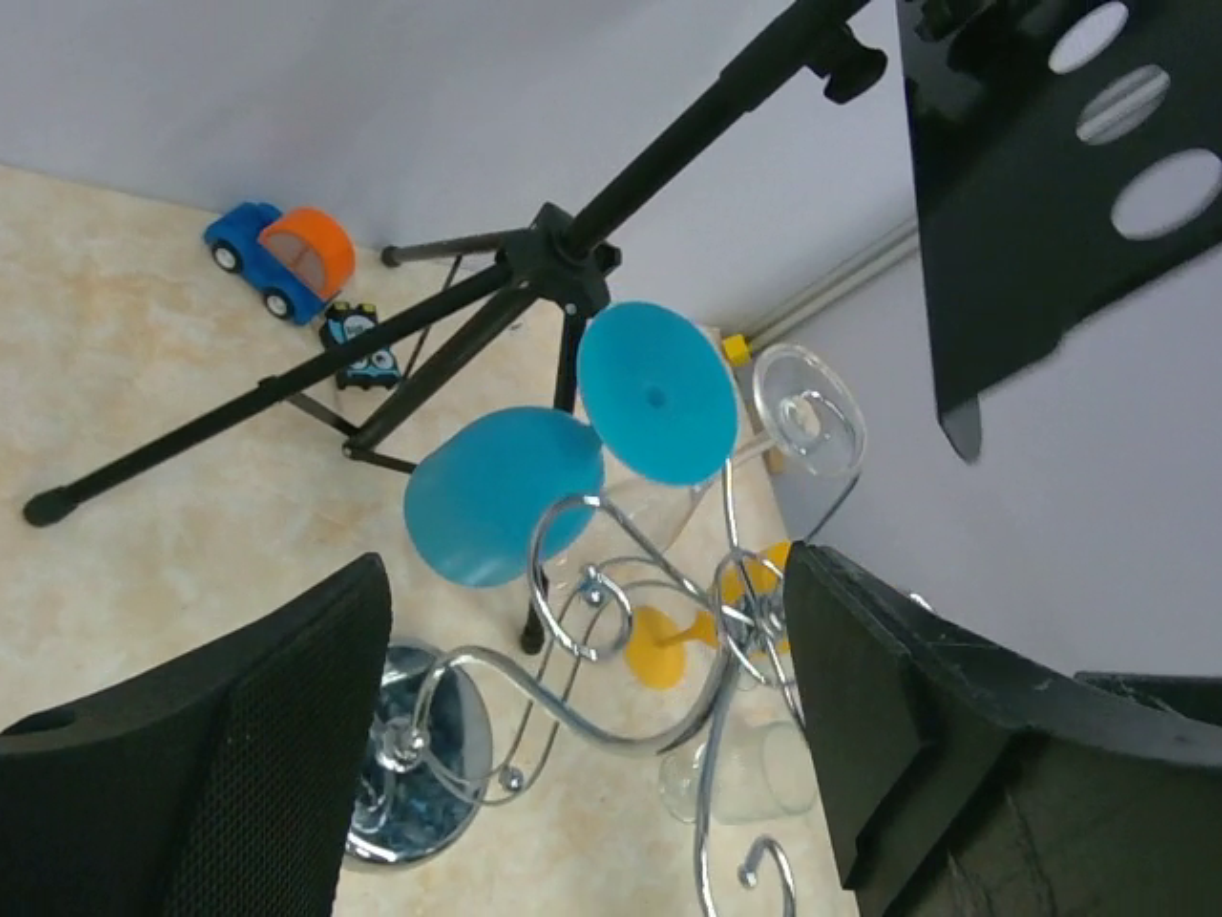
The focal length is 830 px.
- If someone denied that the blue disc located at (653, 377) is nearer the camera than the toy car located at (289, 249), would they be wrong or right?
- Wrong
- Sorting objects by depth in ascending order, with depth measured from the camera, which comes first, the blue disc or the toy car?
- The blue disc
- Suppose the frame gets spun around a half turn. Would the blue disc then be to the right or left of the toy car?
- Left
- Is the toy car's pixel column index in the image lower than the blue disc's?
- Yes
